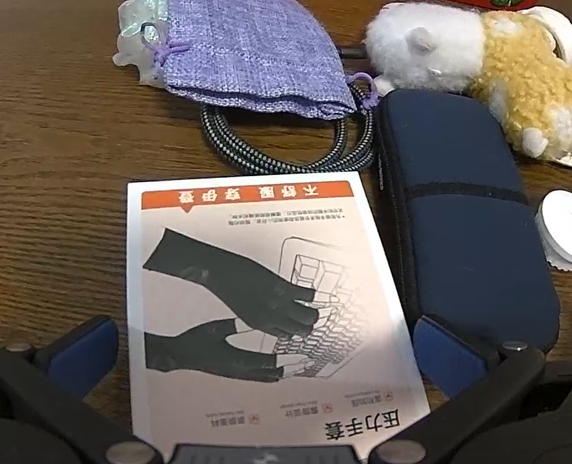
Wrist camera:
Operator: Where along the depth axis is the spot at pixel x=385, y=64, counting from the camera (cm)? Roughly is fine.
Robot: 23
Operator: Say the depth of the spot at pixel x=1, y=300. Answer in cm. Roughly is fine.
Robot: 16
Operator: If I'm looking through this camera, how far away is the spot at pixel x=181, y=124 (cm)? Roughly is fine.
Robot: 22
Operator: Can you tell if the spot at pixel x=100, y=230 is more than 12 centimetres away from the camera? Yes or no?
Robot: yes
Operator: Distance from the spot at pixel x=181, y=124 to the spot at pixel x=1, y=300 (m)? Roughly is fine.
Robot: 0.12
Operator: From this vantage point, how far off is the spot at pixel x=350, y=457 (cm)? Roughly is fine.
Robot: 6
